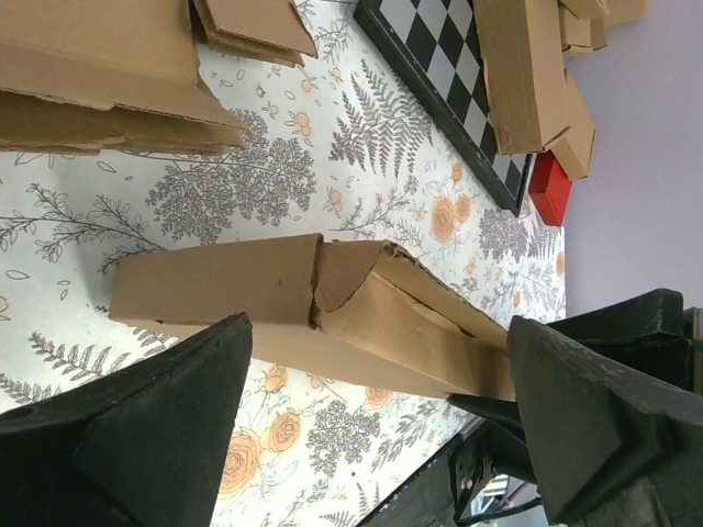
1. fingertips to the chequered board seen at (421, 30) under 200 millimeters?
No.
